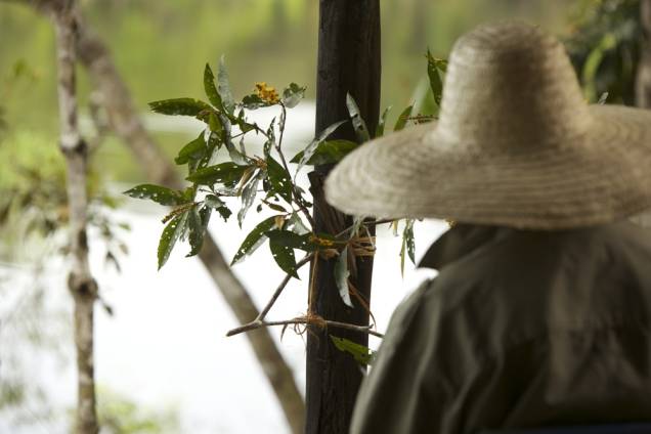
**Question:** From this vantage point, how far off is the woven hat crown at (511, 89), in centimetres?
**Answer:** 208.6

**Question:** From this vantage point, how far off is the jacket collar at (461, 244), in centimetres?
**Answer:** 214.9

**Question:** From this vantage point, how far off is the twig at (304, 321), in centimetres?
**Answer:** 277.3

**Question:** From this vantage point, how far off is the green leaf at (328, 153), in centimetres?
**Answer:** 266.9

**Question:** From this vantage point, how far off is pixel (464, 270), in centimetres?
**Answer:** 208.2

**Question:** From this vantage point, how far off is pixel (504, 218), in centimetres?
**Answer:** 201.3

